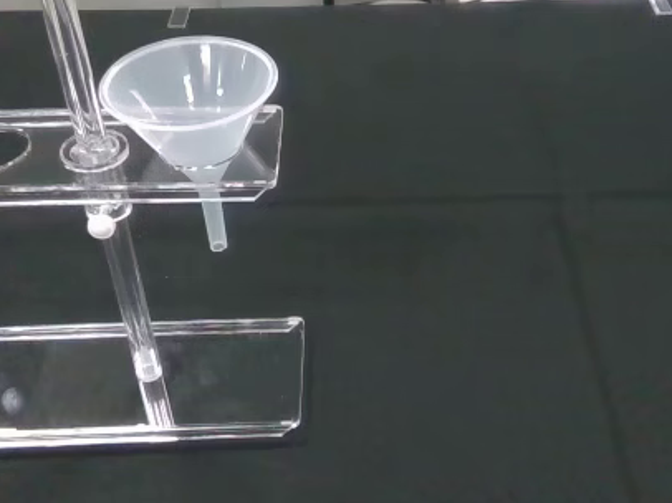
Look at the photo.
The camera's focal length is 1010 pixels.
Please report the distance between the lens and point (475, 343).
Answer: Point (475, 343) sits about 68.1 cm away.
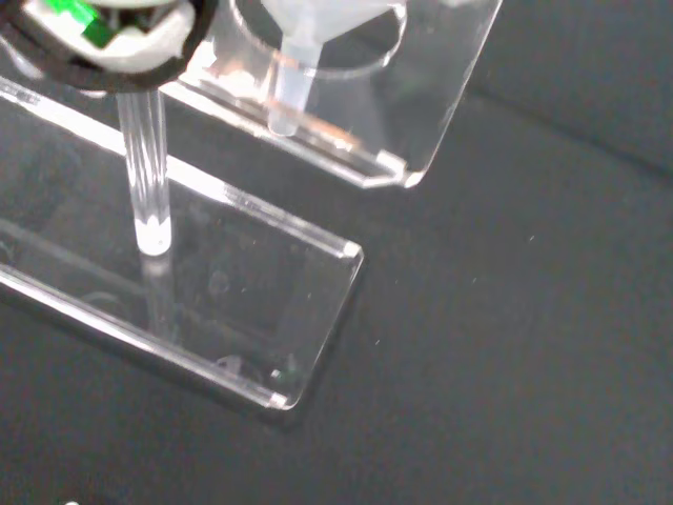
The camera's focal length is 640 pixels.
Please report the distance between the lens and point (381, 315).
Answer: Point (381, 315) sits about 34.7 cm away.
